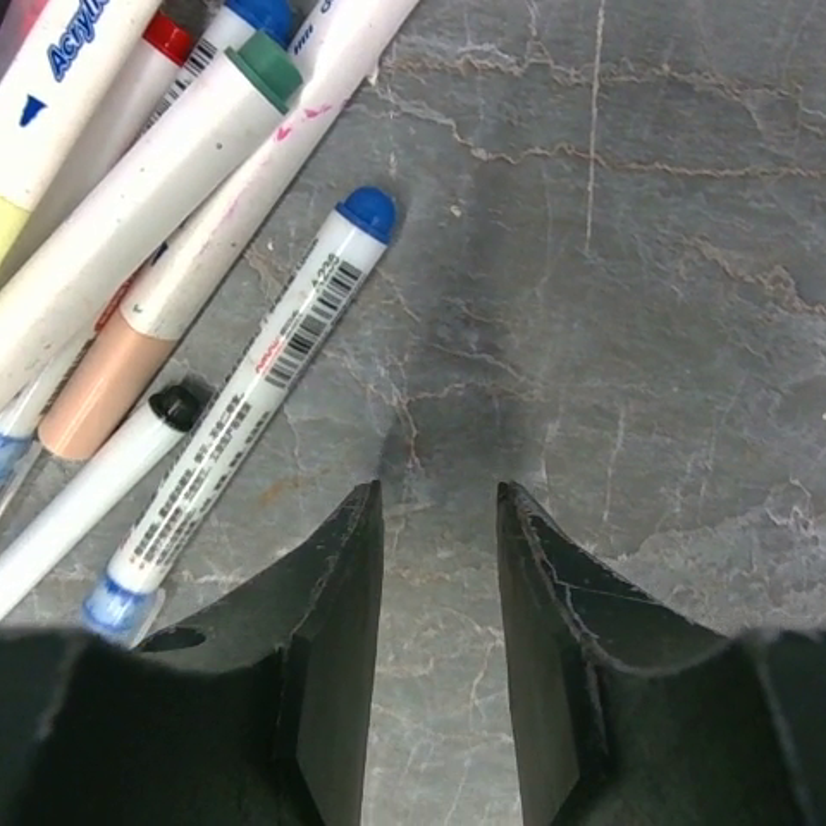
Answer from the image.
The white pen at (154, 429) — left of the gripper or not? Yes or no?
Yes.
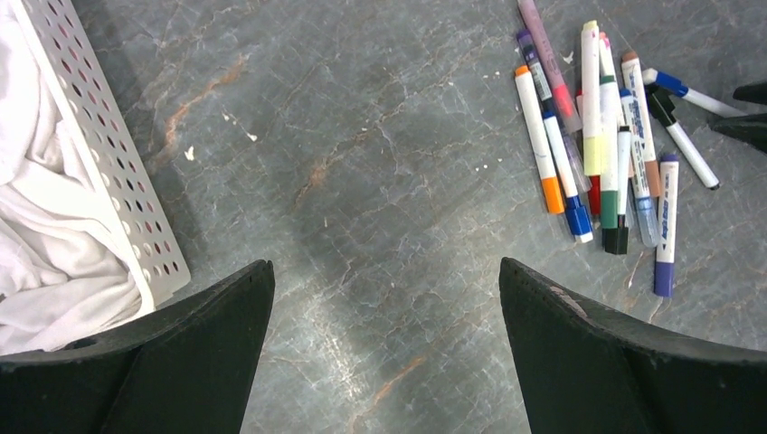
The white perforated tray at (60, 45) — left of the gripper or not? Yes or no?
Yes.
